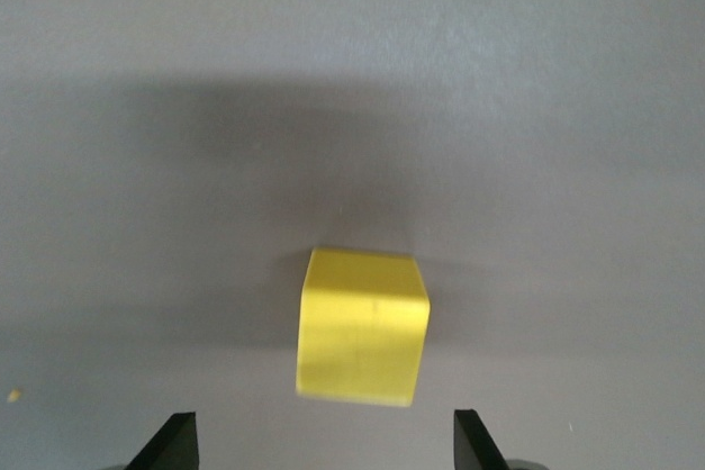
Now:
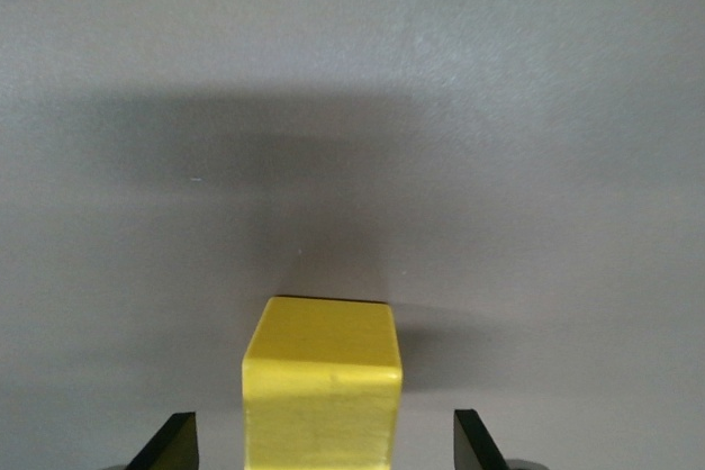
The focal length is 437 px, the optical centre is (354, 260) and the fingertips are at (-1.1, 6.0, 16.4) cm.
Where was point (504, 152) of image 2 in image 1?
[516, 130]
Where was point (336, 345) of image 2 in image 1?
[376, 282]
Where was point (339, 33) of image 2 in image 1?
[384, 25]
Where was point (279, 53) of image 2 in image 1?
[334, 40]
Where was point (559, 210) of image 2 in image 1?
[562, 183]
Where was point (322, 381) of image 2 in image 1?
[366, 307]
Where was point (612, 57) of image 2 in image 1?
[609, 53]
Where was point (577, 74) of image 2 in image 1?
[580, 66]
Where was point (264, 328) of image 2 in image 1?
[315, 267]
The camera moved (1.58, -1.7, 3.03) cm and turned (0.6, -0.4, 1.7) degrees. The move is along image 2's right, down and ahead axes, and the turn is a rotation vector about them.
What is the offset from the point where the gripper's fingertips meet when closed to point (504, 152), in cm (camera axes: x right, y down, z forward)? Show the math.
Same point in image 1: (516, 130)
Lens distortion: small
Without the rotation = (516, 130) rotated by (-0.6, 0.4, -1.7) degrees = (515, 130)
Shift in y = 130 − 152 = -22 px
Pixels from centre = 130 − 260 = -130 px
Depth = (focal length × move down − pixels from centre × move ahead) / shift = (437 × (-1.7) − (-130) × 3.03) / (-22) = (-742.9 − (-393.9)) / (-22) = -349 / (-22) = 15.9 cm
Right of the camera = (x − centre x) × depth / focal length = (504 − 354) × 15.9 / 437 = 5.5 cm
Down from the camera = (y − centre y) × depth / focal length = (152 − 260) × 15.9 / 437 = -3.9 cm
Offset = (right, down, depth) − fingertips = (5.5, -3.9, 15.9) − (-1.1, 6.0, 16.4) = (6.6, -9.9, -0.5) cm
Between the fingers? no
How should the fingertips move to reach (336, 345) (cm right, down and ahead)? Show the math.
Same point in image 1: (376, 282)
Lens distortion: small
Without the rotation = (376, 282) rotated by (-0.6, 0.4, -1.7) degrees = (380, 286)
Shift in y = 286 − 345 = -59 px
Pixels from centre = 286 − 260 = 26 px
Depth = (focal length × move down − pixels from centre × move ahead) / shift = (437 × (-1.7) − 26 × 3.03) / (-59) = (-742.9 − 78.78) / (-59) = -821.68 / (-59) = 13.9 cm
Right of the camera = (x − centre x) × depth / focal length = (336 − 354) × 13.9 / 437 = -0.6 cm
Down from the camera = (y − centre y) × depth / focal length = (345 − 260) × 13.9 / 437 = 2.7 cm
Offset = (right, down, depth) − fingertips = (-0.6, 2.7, 13.9) − (-1.1, 6.0, 16.4) = (0.5, -3.3, -2.5) cm
Between the fingers? no
